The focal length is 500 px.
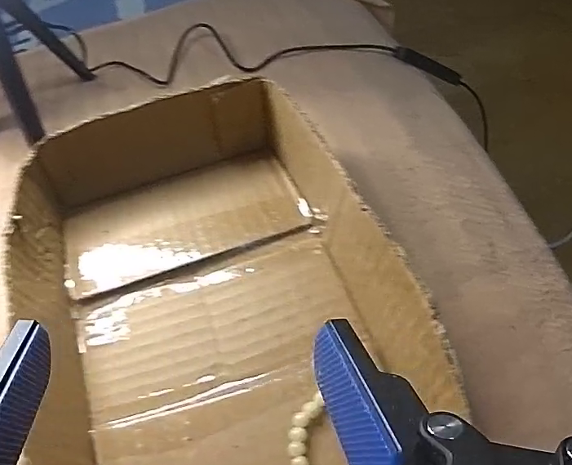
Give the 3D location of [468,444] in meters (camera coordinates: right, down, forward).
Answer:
(0.033, 0.036, 0.078)

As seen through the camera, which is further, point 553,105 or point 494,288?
point 553,105

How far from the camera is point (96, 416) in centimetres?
23.9

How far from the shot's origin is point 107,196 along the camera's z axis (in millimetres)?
329

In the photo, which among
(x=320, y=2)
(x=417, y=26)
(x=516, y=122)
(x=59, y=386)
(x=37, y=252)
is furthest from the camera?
(x=417, y=26)

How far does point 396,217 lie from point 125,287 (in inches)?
6.87

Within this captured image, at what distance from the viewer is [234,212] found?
1.037 ft

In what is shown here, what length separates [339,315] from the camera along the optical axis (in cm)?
27.2

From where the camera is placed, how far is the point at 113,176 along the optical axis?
32.1 centimetres

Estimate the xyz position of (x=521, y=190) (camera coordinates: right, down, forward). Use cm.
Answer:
(38.6, -6.1, 75.3)

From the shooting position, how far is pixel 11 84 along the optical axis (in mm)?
326

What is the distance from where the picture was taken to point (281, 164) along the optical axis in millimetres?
335

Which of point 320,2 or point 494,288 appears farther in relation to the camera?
point 320,2

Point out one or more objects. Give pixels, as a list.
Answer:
- bracelet (303, 437)
- black cable (223, 49)

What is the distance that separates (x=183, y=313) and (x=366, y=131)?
0.19 meters

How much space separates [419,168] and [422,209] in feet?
0.12

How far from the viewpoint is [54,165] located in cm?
29.6

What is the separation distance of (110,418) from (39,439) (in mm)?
56
